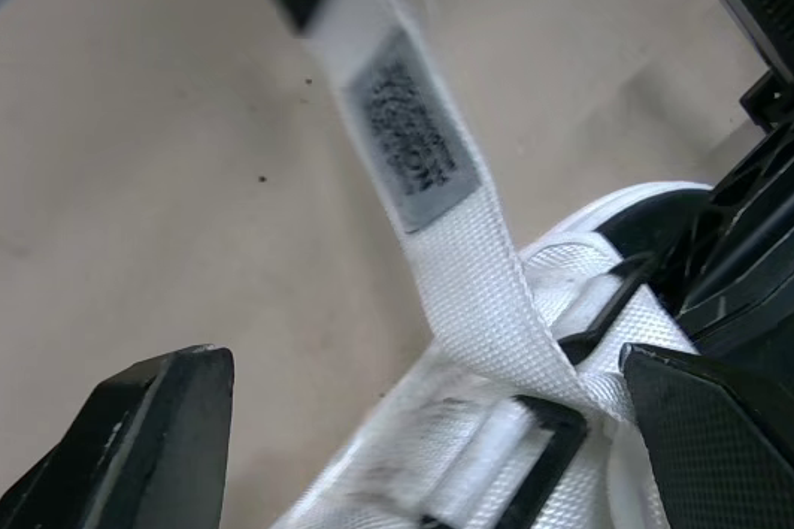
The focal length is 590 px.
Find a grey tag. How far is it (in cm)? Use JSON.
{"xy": [423, 160], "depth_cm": 13.2}
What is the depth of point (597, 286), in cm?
13.2
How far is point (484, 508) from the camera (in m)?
0.100
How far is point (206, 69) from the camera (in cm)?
14.8
